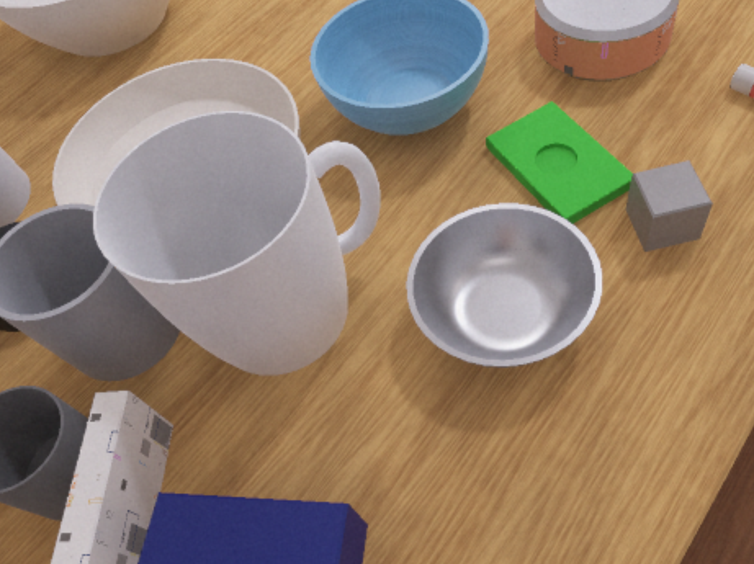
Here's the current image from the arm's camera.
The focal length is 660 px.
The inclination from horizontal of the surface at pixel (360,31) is 70°.
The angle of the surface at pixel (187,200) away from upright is 2°.
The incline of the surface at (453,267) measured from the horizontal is 47°.
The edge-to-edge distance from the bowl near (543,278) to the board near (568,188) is 0.022 m.
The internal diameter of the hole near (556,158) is 0.024 m.
